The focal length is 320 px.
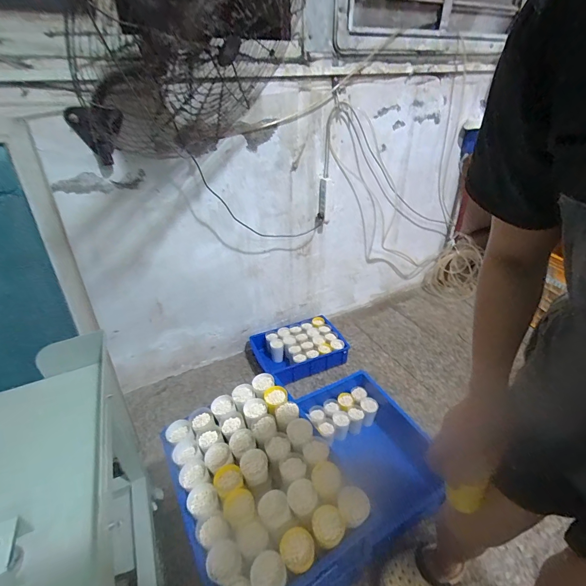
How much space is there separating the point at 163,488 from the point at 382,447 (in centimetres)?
73.1

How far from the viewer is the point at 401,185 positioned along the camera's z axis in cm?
153.6

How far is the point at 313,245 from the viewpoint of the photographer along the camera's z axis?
4.795 ft

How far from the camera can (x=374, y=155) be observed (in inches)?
54.17

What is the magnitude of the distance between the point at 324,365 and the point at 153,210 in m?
0.922

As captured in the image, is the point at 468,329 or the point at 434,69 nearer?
the point at 434,69

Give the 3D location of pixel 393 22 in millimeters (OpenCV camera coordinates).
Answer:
(358, -968, 1140)

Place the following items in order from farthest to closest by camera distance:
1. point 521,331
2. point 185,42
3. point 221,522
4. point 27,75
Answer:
point 27,75 → point 221,522 → point 185,42 → point 521,331

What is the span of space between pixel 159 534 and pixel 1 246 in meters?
0.907

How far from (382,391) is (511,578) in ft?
1.894

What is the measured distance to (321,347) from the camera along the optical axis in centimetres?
142.7

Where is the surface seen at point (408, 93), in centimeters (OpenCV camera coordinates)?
(47.2, -81.3, 130.3)

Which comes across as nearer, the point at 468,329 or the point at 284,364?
the point at 284,364

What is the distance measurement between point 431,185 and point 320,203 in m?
0.684

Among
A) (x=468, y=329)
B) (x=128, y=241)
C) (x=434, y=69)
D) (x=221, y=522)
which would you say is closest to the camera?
(x=221, y=522)

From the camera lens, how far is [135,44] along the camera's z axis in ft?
1.972

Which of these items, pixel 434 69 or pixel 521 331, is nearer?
pixel 521 331

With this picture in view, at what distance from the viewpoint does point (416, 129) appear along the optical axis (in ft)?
4.626

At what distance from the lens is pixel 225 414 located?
84.9 centimetres

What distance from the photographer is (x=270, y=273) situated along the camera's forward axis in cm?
141.7

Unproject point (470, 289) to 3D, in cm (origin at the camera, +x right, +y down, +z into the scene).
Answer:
(104.0, -1.8, 186.6)

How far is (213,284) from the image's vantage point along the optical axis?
1.314 meters

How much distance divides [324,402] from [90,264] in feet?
3.045
